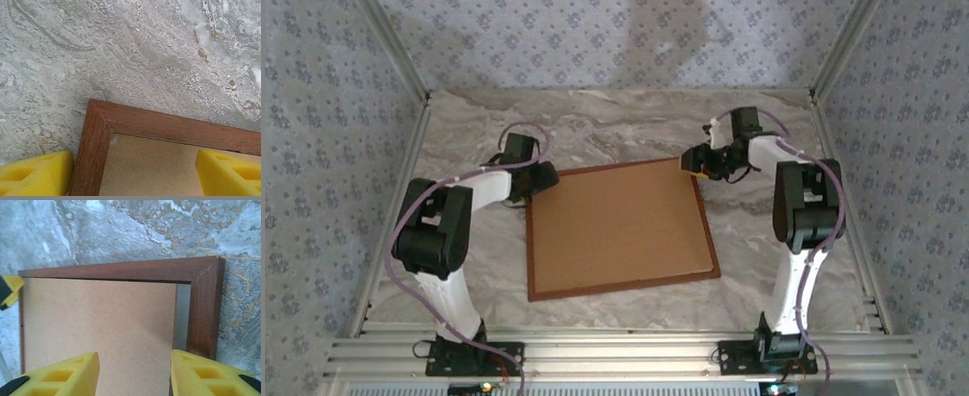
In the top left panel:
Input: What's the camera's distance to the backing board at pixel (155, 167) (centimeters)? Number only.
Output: 9.6
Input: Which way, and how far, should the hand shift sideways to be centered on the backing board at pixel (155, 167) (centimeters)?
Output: right 1.3
